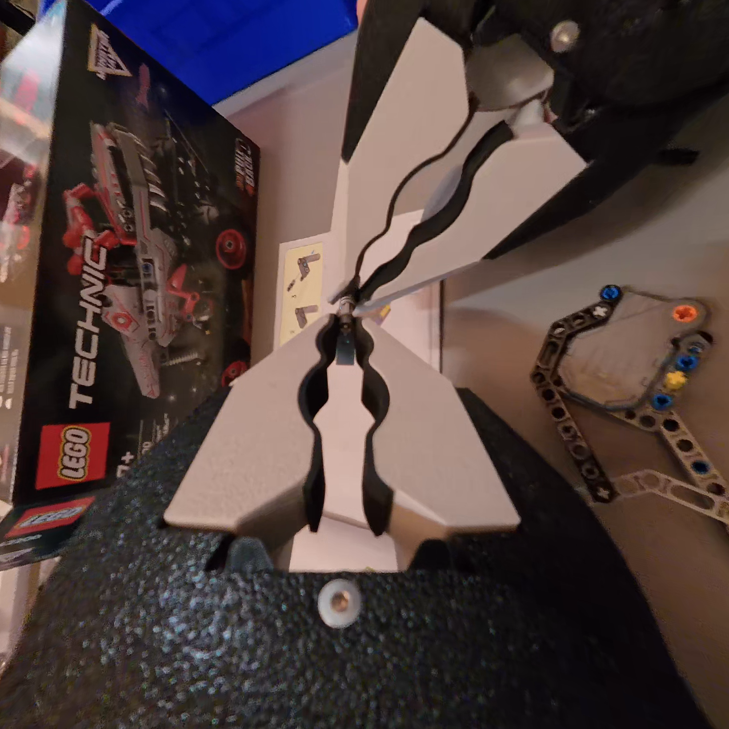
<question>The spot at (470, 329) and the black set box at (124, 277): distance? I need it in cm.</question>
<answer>19.8 cm</answer>
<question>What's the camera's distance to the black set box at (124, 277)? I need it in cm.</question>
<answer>19.5 cm</answer>
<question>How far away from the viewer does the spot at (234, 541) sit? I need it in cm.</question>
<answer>6.2 cm</answer>
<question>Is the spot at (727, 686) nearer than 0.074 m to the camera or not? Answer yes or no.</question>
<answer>no</answer>
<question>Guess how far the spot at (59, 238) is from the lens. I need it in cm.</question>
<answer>16.8 cm</answer>
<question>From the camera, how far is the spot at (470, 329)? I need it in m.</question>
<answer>0.205 m</answer>
